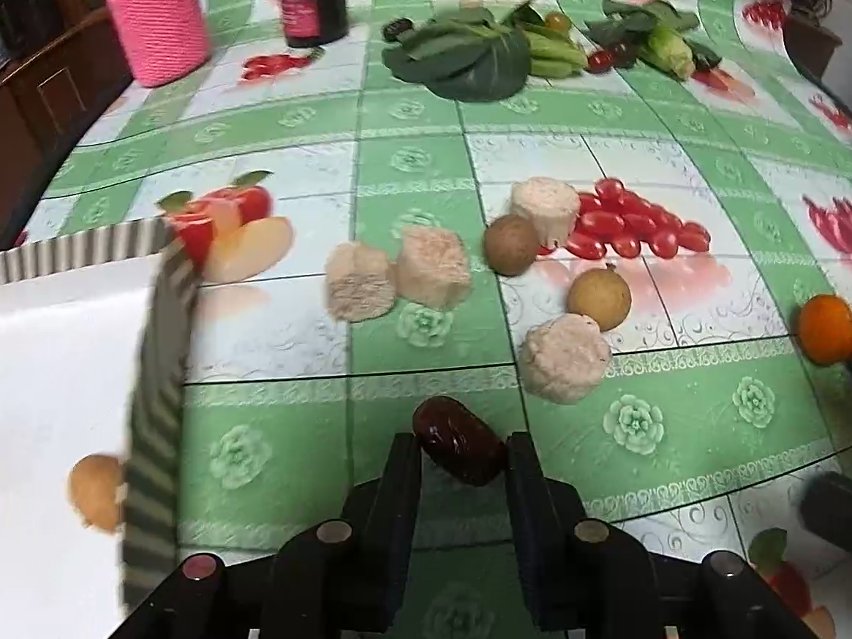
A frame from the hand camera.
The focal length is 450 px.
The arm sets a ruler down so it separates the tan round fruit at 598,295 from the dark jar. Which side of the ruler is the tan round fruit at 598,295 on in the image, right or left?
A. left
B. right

B

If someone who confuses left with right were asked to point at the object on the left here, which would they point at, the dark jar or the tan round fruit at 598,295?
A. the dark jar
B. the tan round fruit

B

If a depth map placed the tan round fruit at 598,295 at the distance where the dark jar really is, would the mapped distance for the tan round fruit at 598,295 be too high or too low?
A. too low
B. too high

B

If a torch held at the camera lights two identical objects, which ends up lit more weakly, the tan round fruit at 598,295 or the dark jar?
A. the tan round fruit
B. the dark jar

B

